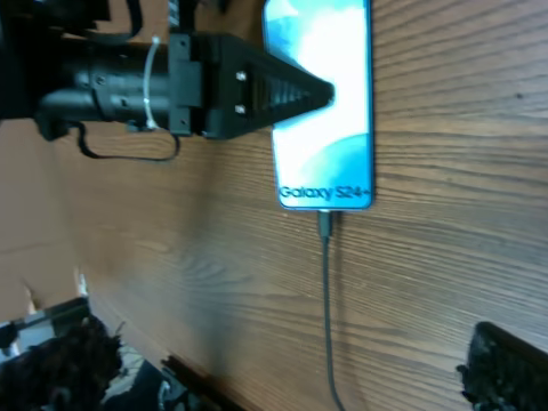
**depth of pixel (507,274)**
22.0 cm

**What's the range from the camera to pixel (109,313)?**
82.3 cm

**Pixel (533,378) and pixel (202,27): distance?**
39.5 cm

